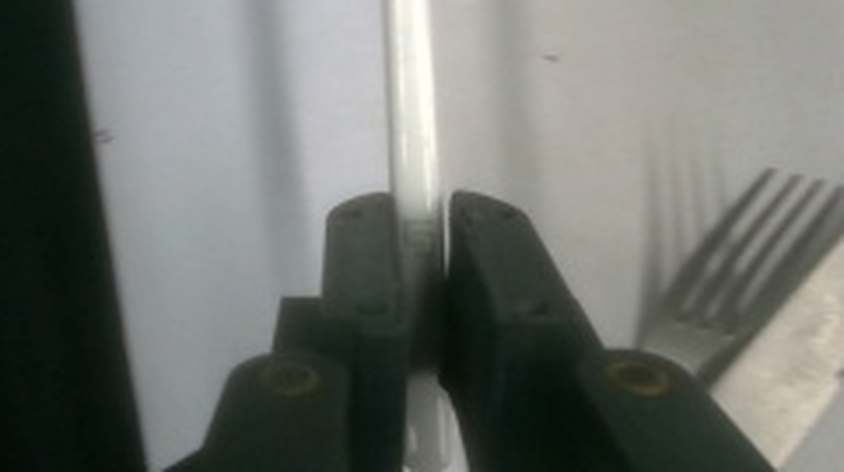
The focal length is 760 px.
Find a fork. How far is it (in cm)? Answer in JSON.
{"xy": [737, 277], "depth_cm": 17.0}
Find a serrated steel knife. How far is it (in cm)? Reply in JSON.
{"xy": [779, 382], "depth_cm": 16.1}
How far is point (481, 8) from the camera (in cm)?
16.5
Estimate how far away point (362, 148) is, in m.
0.162
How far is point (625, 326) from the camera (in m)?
0.167
